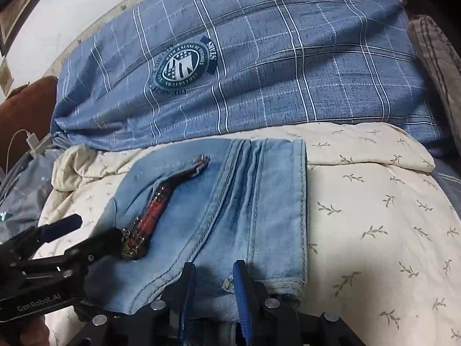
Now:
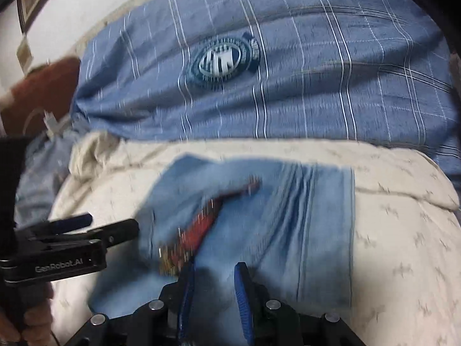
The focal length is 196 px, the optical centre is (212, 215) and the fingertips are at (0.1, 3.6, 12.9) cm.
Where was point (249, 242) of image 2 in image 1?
[198, 220]
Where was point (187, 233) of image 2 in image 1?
[143, 218]
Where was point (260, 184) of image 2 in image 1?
[208, 162]
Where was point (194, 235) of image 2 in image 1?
[149, 219]
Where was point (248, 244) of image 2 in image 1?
[197, 222]
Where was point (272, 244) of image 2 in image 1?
[220, 218]
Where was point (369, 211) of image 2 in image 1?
[330, 181]
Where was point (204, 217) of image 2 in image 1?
[157, 200]
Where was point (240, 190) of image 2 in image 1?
[189, 170]
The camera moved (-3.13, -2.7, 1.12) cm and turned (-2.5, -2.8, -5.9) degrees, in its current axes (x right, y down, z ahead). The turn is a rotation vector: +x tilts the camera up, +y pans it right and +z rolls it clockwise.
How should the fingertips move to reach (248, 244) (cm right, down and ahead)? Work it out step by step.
Same point in image 1: (197, 222)
Lens distortion: small
Without the rotation = (197, 222) rotated by (2.5, 2.8, 5.9) degrees = (206, 212)
Parallax in x = 206 - 248 = -42 px
Pixels from centre = 206 - 212 = -6 px
Depth = (focal length × move right - pixels from centre × move ahead) / parallax = (196 × (-3.13) - (-6) × 1.12) / (-42) = (-613.48 - (-6.72)) / (-42) = -606.76 / (-42) = 14.4 cm
Right of the camera = (x - centre x) × depth / focal length = (248 - 212) × 14.4 / 196 = 2.6 cm
Down from the camera = (y - centre y) × depth / focal length = (244 - 215) × 14.4 / 196 = 2.1 cm
From the fingertips = (right, down, depth) - fingertips = (2.6, 2.1, 14.4) - (0.1, 3.6, 12.9) = (2.5, -1.5, 1.5) cm
Would closing now pinch that exact spot? no
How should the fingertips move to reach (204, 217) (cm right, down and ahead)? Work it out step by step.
Same point in image 1: (157, 200)
Lens distortion: small
Without the rotation = (157, 200) rotated by (2.5, 2.8, 5.9) degrees = (169, 187)
Parallax in x = 169 - 204 = -35 px
Pixels from centre = 169 - 212 = -43 px
Depth = (focal length × move right - pixels from centre × move ahead) / parallax = (196 × (-3.13) - (-43) × 1.12) / (-35) = (-613.48 - (-48.16)) / (-35) = -565.32 / (-35) = 16.2 cm
Right of the camera = (x - centre x) × depth / focal length = (204 - 212) × 16.2 / 196 = -0.7 cm
Down from the camera = (y - centre y) × depth / focal length = (217 - 215) × 16.2 / 196 = 0.2 cm
From the fingertips = (right, down, depth) - fingertips = (-0.7, 0.2, 16.2) - (0.1, 3.6, 12.9) = (-0.8, -3.4, 3.3) cm
Would closing now pinch that exact spot? no
